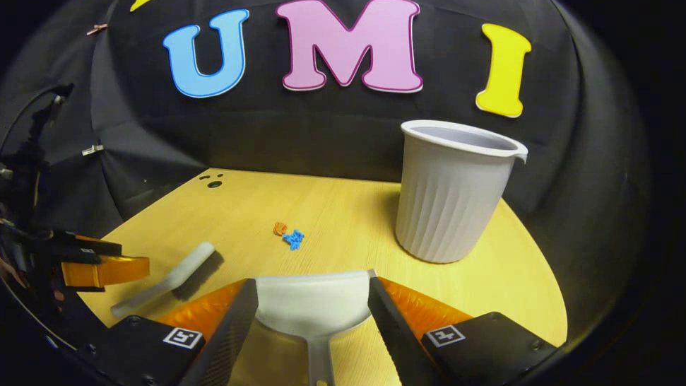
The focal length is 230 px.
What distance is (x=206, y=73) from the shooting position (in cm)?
51.9

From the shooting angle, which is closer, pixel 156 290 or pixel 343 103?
pixel 156 290

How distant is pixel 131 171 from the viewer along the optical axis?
0.611 meters

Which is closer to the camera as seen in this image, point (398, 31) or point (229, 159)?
point (398, 31)

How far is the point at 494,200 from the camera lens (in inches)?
11.88

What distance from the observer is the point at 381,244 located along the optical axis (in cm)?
44.9

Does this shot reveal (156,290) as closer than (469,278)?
Yes

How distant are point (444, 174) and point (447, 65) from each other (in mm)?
400

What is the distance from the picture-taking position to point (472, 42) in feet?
1.277

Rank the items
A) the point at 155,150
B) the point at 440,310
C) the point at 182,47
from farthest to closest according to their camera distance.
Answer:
the point at 155,150
the point at 182,47
the point at 440,310

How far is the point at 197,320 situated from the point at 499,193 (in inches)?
15.58

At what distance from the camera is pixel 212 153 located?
2.477 ft

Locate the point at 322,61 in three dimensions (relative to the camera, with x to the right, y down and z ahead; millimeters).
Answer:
(-42, -391, 501)

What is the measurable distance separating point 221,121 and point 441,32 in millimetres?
754

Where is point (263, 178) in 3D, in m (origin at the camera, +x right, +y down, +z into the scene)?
(-0.282, -0.057, 0.763)

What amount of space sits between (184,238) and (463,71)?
0.855m

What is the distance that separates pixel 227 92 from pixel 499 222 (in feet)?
2.975

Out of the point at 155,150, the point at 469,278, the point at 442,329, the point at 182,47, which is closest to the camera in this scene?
the point at 442,329

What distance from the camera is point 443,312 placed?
0.095 m

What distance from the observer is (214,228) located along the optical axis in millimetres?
475

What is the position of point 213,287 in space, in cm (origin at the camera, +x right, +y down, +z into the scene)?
(-22.0, 19.4, 31.8)

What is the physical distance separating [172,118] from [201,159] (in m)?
0.236

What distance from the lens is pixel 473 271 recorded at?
35.2 cm
